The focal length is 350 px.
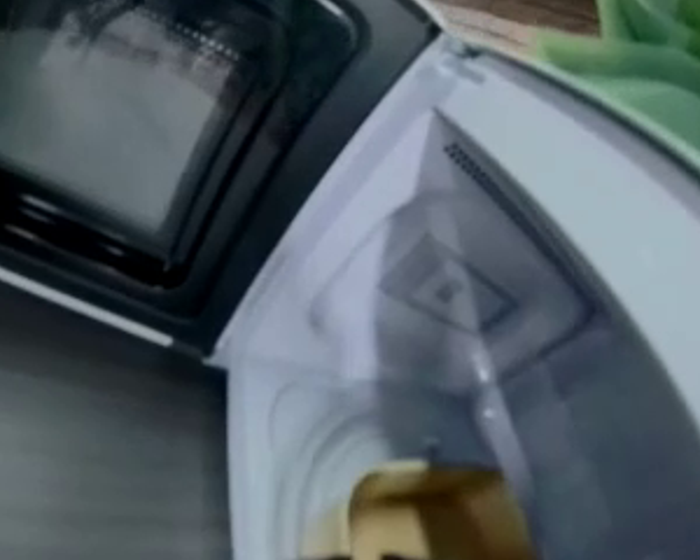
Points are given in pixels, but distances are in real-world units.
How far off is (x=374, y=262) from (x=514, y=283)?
113 mm

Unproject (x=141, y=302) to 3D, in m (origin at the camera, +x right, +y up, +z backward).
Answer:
(-0.136, -0.009, -0.215)

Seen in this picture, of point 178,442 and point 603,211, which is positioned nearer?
point 603,211

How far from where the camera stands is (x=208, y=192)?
187 millimetres

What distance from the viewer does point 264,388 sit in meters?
0.209

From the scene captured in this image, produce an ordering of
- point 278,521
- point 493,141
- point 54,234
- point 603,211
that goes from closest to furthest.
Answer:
point 603,211 < point 493,141 < point 278,521 < point 54,234

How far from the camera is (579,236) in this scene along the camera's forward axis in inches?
3.00

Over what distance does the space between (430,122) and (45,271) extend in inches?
9.29

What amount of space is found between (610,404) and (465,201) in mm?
225

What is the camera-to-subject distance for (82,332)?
20.2cm

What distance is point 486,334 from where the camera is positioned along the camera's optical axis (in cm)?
30.8

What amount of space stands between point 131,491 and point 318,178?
0.195 meters

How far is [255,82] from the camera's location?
0.157m

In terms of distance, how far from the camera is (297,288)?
0.202 m

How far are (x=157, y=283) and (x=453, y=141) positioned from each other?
7.29 inches

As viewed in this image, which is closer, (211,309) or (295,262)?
(295,262)

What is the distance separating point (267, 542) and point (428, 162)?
20.0cm

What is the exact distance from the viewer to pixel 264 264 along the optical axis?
205mm

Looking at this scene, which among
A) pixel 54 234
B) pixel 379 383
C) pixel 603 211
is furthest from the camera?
pixel 379 383

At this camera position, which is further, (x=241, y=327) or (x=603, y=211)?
(x=241, y=327)

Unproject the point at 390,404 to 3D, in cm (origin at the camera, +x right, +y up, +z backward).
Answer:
(3.3, -9.9, -26.8)

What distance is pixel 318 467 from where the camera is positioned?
0.614 feet

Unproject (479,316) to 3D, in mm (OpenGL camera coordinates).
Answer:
(111, -28, -293)
